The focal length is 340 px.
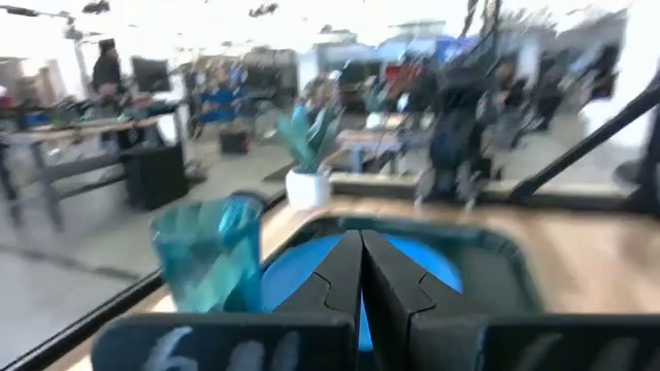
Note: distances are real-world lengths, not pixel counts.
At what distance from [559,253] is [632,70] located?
4.587 meters

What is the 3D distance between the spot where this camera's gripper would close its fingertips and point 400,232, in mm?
522

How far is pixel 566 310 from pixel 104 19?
18.145 feet

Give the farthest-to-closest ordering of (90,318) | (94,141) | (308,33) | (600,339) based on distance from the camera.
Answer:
(308,33) > (94,141) > (90,318) > (600,339)

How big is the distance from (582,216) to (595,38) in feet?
14.903

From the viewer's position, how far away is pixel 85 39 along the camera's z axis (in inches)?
159.70

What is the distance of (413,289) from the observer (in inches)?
2.63

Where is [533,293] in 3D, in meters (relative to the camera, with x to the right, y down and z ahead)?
(0.240, 0.124, 0.395)

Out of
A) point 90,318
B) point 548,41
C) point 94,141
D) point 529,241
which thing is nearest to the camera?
point 90,318

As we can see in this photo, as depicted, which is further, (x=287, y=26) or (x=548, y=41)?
(x=287, y=26)

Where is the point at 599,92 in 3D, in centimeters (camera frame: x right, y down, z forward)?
(323.7, -117.6, 400.0)

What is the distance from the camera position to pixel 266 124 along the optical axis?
552.0cm

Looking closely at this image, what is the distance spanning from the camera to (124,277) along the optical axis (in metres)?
2.264

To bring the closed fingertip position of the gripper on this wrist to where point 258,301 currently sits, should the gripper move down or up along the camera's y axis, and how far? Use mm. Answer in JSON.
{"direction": "down", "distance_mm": 87}

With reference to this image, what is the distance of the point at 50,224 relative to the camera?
327.1cm

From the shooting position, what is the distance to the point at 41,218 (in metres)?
3.317

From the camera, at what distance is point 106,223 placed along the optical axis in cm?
325.4

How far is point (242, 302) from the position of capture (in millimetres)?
295

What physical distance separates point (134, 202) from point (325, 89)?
119.36 inches

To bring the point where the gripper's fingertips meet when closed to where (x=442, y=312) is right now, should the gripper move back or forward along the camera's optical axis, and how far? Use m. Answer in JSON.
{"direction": "back", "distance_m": 0.052}

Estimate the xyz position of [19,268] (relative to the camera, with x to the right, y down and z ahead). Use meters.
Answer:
(-2.322, 0.588, 2.452)

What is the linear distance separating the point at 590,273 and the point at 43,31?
5222mm

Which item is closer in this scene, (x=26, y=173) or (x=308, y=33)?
(x=26, y=173)

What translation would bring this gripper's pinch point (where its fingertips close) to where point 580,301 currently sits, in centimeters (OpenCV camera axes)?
(29.3, 11.8, 29.5)

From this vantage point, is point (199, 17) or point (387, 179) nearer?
point (387, 179)

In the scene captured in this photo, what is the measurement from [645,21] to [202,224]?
5.127m

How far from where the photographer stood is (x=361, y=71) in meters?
4.932
